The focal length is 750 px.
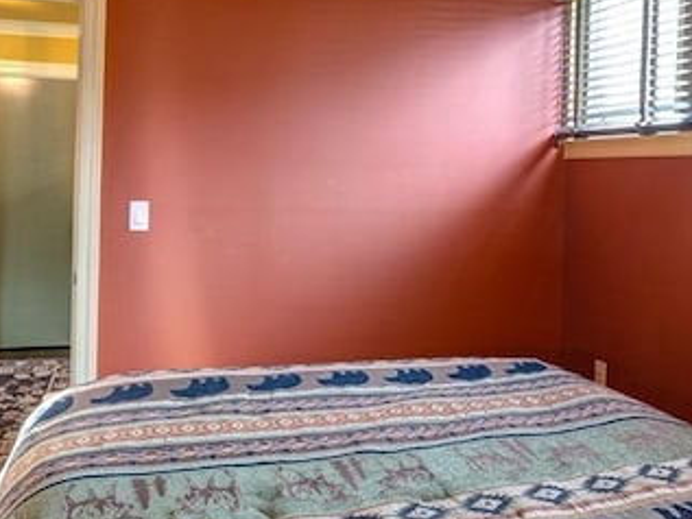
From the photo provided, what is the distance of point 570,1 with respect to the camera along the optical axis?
3414 mm

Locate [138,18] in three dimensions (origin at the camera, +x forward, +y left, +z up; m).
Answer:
(2.84, 0.81, 0.94)

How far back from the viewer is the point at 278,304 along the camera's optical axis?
3120 millimetres

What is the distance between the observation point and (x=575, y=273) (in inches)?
136

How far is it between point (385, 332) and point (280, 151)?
91 cm

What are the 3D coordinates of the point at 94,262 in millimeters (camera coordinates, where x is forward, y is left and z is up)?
(2862, 980, -12)

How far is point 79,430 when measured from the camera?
1.76 meters

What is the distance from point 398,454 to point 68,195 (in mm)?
4631

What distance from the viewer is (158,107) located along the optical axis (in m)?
2.89

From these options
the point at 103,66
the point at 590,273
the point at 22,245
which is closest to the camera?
the point at 103,66

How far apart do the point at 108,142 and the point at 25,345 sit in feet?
10.9

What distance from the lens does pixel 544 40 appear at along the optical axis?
3.44 m

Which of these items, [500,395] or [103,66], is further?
[103,66]

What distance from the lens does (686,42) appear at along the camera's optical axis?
282cm

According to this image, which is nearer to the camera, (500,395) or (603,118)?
(500,395)

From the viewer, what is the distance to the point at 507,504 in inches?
57.5

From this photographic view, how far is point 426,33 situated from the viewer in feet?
10.6

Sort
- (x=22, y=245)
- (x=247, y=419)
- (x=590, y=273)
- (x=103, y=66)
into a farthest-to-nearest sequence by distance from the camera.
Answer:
1. (x=22, y=245)
2. (x=590, y=273)
3. (x=103, y=66)
4. (x=247, y=419)

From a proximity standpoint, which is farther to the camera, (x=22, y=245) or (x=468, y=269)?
(x=22, y=245)

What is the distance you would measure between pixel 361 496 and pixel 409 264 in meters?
1.87

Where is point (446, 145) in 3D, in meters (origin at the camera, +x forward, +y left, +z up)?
(3.31, -0.44, 0.51)

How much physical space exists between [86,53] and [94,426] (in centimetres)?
161

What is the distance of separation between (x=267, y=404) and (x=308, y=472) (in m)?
0.44
